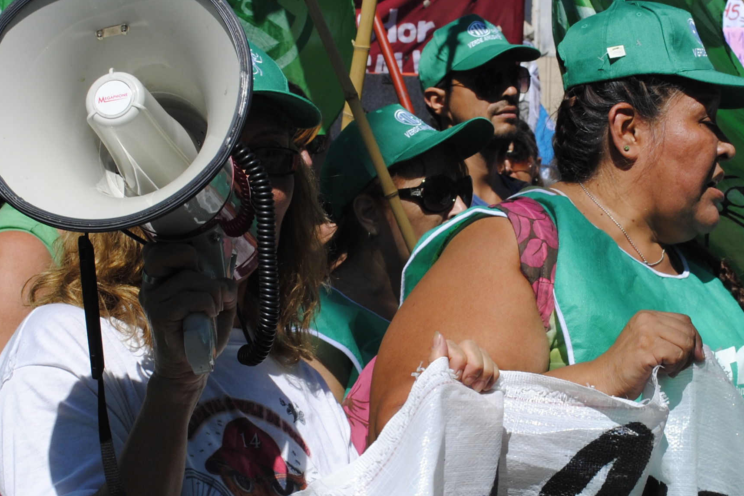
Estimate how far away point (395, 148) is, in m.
2.785
